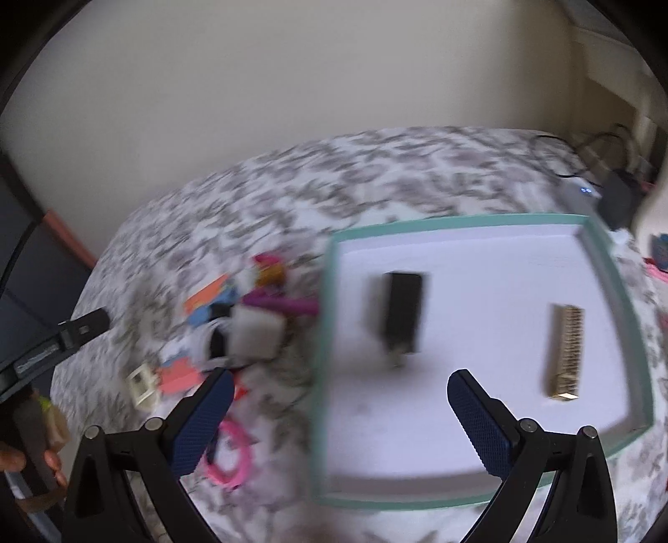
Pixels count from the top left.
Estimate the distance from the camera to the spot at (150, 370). approx. 255 millimetres
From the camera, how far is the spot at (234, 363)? approx. 193 millimetres
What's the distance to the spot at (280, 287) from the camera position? approx. 266 millimetres
